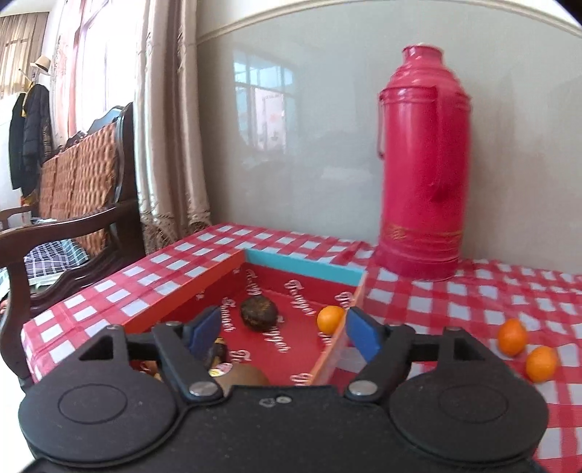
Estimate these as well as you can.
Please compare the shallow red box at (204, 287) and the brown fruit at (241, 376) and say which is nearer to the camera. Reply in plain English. The brown fruit.
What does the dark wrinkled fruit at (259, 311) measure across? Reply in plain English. It measures about 4.4cm.
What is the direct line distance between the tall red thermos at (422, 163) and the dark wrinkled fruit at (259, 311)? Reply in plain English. ~28.1cm
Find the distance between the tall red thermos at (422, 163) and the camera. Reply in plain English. The camera is 31.9cm from the tall red thermos at (422, 163).
